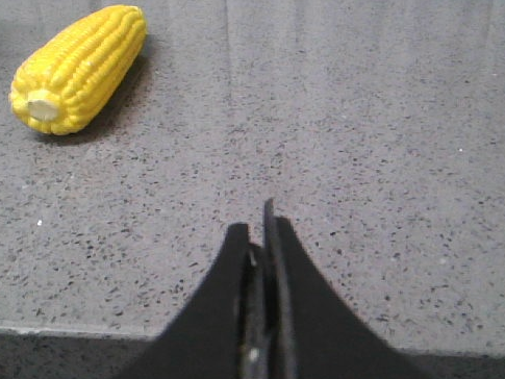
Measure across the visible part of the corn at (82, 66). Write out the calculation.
Real span ≈ 4.9 cm
Opposite edges: (54, 38), (110, 94)
Span in pixels = √((110 − 54)² + (94 − 38)²) = 79 px
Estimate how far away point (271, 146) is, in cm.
29.5
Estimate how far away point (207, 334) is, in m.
0.072
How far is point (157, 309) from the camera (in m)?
0.198
